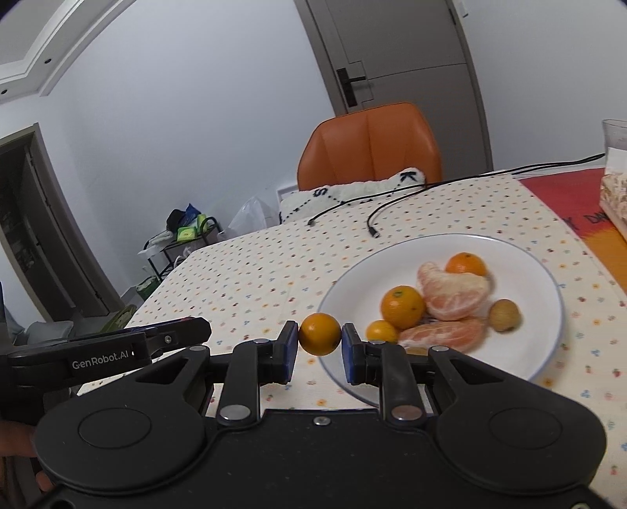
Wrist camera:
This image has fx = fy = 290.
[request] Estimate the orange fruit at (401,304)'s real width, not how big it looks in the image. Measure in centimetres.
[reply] 3.7
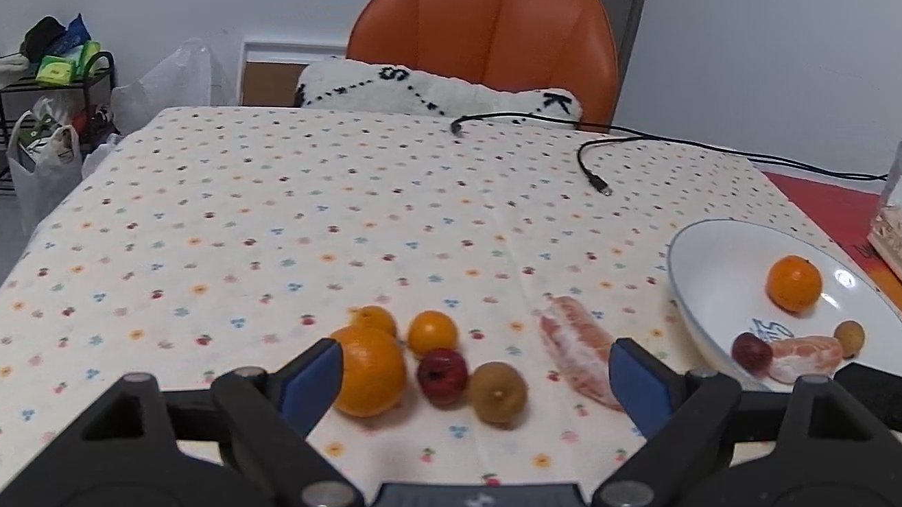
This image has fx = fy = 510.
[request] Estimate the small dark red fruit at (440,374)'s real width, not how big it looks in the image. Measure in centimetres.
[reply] 2.3
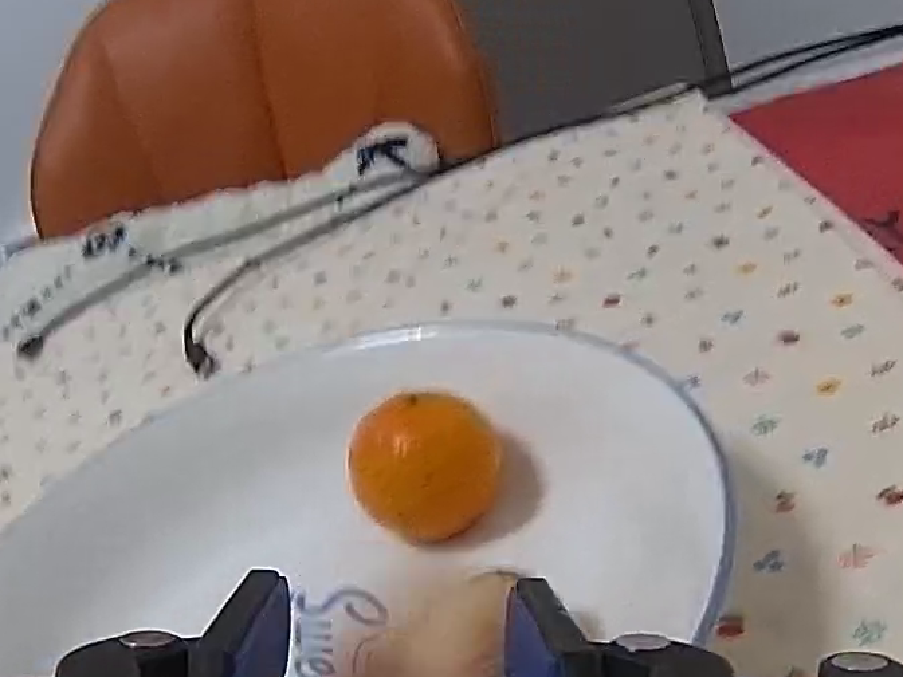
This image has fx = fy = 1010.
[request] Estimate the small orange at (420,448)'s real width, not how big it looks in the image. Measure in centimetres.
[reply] 4.0
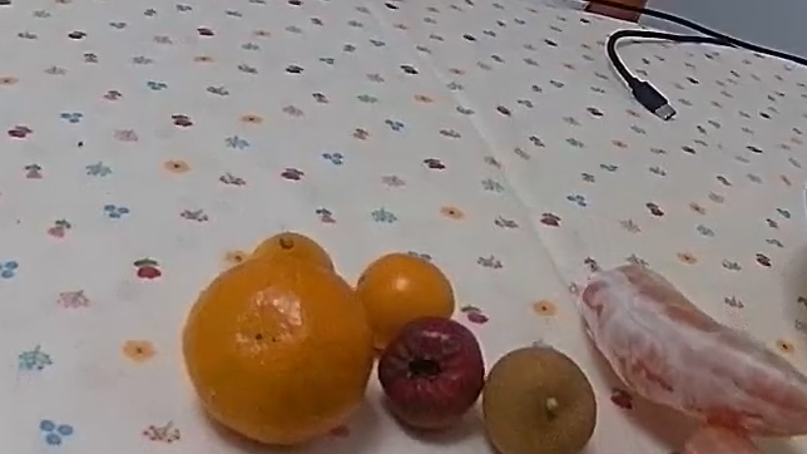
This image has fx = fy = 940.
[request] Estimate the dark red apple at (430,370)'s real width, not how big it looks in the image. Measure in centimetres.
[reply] 2.6
